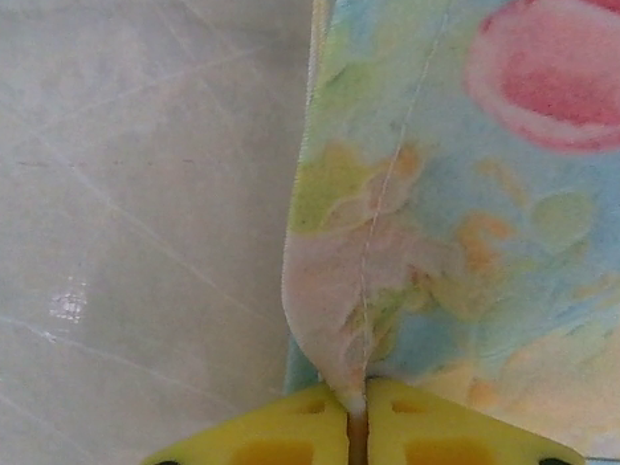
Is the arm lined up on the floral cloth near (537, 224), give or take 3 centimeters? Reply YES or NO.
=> NO
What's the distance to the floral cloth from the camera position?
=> That's 8.2 centimeters.
